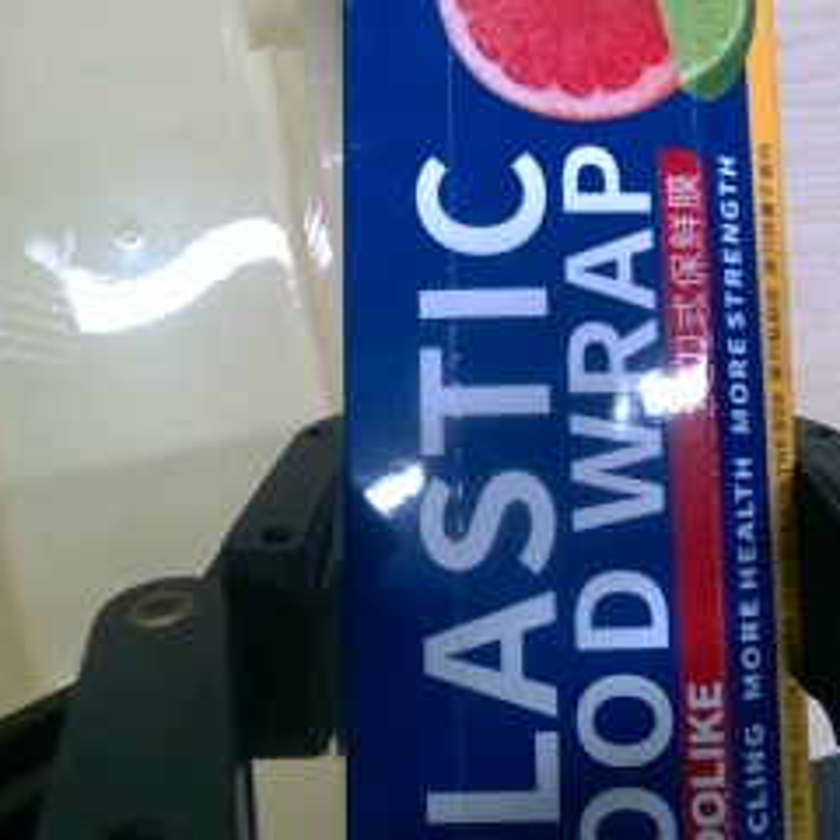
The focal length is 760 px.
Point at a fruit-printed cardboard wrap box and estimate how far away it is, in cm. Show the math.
Location: (582, 705)
Edge pixels: (348, 419), (792, 419)
Size in the image = 792 - 348 = 444 px
Actual size: about 5.0 cm
Depth = focal length * actual size / size in the image = 760 * 5.0 / 444 = 8.6 cm
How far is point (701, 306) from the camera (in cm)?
8.6
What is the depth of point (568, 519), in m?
0.083
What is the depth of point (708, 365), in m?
0.085
